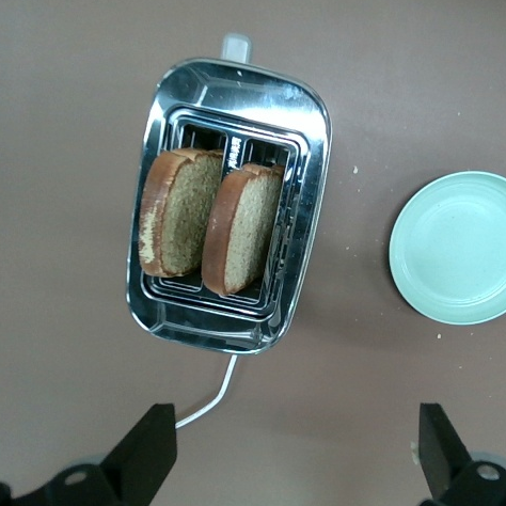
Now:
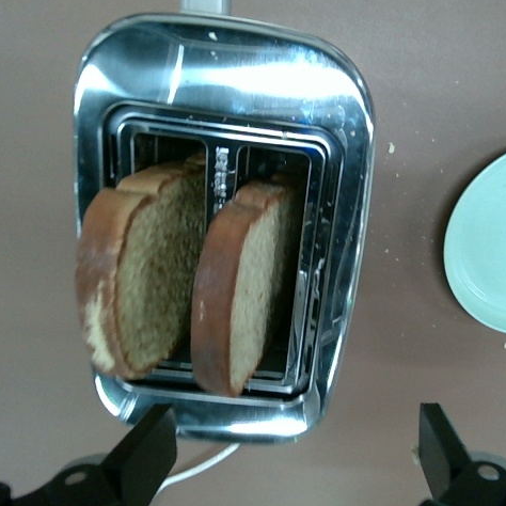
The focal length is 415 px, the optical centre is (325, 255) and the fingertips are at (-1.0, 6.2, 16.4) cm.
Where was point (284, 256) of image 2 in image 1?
[267, 220]
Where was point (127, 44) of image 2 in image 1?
[188, 73]
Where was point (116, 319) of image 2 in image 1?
[161, 226]
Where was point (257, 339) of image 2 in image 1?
[243, 265]
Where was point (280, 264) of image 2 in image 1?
[264, 224]
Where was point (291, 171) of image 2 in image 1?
[278, 168]
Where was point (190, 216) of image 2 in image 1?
[209, 184]
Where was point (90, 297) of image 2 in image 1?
[149, 209]
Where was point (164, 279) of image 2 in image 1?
[188, 218]
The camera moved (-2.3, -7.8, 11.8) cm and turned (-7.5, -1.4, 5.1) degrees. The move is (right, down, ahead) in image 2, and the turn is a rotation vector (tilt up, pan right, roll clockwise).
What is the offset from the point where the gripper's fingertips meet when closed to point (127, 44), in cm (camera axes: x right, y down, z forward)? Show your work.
Same point in image 1: (188, 73)
Lens distortion: small
With the camera's turn undone = (188, 73) rotated by (7.5, 1.4, -5.1) degrees = (171, 20)
Disparity in x = 171 - 127 = 44 px
Pixels from centre = 171 - 325 = -154 px
Depth = (focal length · move right - pixels from centre · move ahead) / disparity = (415 · (-2.3) - (-154) · 11.8) / 44 = (-954.5 - (-1817.2)) / 44 = 862.7 / 44 = 19.6 cm
Right of the camera ≈ -9.5 cm
Down from the camera ≈ -10.1 cm
Offset = (right, down, depth) - fingertips = (-9.5, -10.1, 19.6) - (-1.0, 6.2, 16.4) = (-8.5, -16.3, 3.2) cm
Between the fingers? no
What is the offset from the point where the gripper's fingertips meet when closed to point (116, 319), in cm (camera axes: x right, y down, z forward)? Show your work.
Same point in image 1: (161, 226)
Lens distortion: small
With the camera's turn undone = (161, 226) rotated by (7.5, 1.4, -5.1) degrees = (166, 186)
Disparity in y = 186 - 319 = -133 px
Pixels from centre = 186 - 255 = -69 px
Depth = (focal length · move down - pixels from centre · move ahead) / disparity = (415 · (-7.8) - (-69) · 11.8) / (-133) = (-3237 - (-814.2)) / (-133) = -2422.8 / (-133) = 18.2 cm
Right of the camera = (x - centre x) · depth / focal length = (116 - 325) · 18.2 / 415 = -9.2 cm
Down from the camera = (y - centre y) · depth / focal length = (319 - 255) · 18.2 / 415 = 2.8 cm
Offset = (right, down, depth) - fingertips = (-9.2, 2.8, 18.2) - (-1.0, 6.2, 16.4) = (-8.2, -3.4, 1.8) cm
Between the fingers? no
